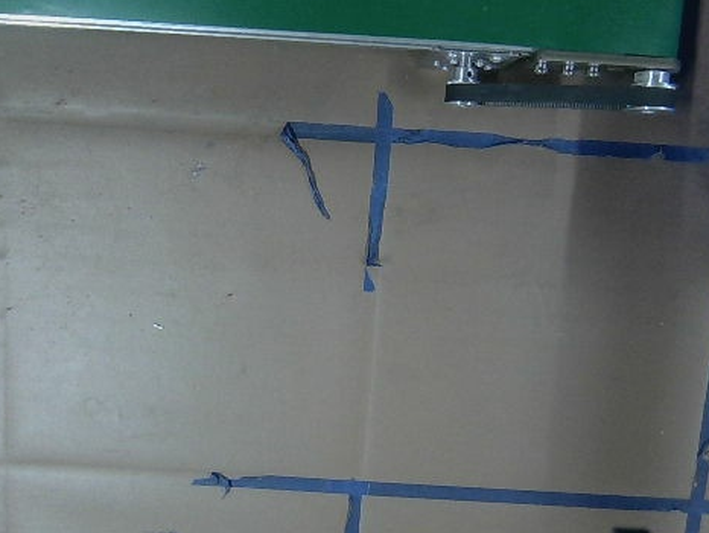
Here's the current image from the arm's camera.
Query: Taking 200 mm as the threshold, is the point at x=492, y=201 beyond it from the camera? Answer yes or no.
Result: yes
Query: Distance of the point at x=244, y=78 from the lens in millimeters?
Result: 455 mm
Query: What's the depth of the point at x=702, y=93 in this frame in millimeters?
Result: 464 mm
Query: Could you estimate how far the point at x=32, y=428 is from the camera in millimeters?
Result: 477 mm
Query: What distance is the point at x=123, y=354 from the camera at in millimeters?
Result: 473 mm
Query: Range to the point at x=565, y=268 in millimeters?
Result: 474 mm
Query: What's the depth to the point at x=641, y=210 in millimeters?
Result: 471 mm
